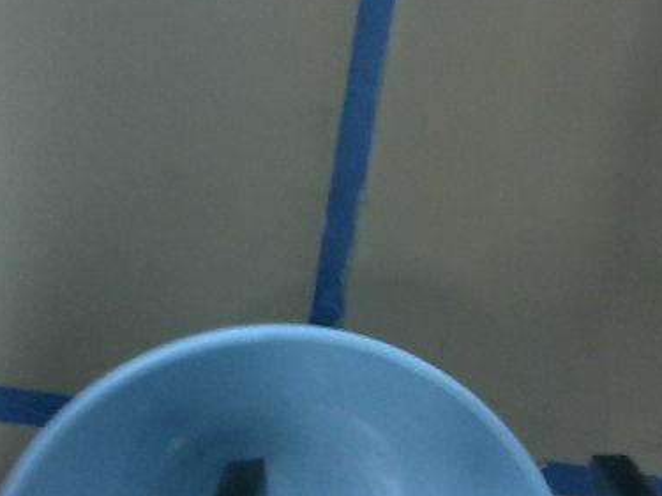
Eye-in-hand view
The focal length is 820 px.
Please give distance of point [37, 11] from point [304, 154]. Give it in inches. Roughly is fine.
4

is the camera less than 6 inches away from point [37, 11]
Nope.

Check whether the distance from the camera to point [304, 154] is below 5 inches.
Nope.

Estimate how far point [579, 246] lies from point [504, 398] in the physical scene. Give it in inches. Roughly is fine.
2

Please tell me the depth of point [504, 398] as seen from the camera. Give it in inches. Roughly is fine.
10

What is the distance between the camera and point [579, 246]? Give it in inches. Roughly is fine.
10

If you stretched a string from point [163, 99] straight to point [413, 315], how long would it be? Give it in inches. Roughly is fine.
4

